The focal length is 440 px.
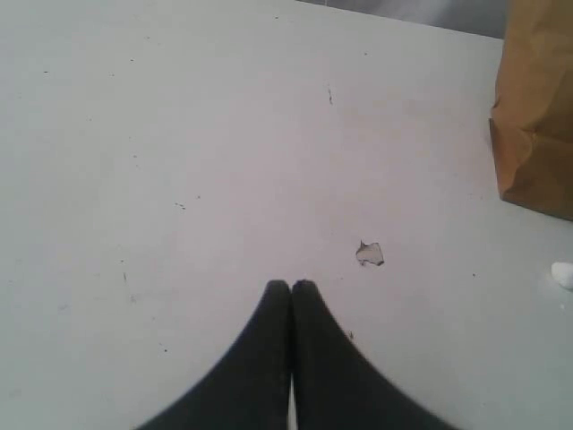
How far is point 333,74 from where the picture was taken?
51.0cm

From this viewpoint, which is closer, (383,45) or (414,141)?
(414,141)

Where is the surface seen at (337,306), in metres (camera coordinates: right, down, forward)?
(0.033, 0.071, 0.281)

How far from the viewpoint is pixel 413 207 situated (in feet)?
1.198

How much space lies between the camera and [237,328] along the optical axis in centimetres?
25.8

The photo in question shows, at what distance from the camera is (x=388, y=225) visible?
344mm

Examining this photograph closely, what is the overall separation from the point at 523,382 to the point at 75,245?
28.7 cm

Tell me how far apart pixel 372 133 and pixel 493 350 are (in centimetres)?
22.7

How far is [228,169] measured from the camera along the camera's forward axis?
1.178ft

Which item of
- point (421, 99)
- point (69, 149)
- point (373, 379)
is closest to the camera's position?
point (373, 379)

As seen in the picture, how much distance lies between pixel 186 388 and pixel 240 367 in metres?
0.175

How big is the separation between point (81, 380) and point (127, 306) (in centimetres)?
4.5

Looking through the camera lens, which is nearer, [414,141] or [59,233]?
[59,233]

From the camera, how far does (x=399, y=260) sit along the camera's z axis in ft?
1.050

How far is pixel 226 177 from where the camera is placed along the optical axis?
13.83 inches

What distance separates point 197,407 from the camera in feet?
0.210

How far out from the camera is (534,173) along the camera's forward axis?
373mm

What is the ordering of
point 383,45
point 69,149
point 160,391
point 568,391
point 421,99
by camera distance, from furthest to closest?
point 383,45 → point 421,99 → point 69,149 → point 568,391 → point 160,391

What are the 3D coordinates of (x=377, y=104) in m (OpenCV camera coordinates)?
(0.099, -0.098, 0.478)

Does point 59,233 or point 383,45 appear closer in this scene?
point 59,233

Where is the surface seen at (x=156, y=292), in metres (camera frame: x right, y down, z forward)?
(-0.078, 0.059, 0.267)

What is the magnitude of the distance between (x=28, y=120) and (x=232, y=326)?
9.74 inches

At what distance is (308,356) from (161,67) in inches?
16.97
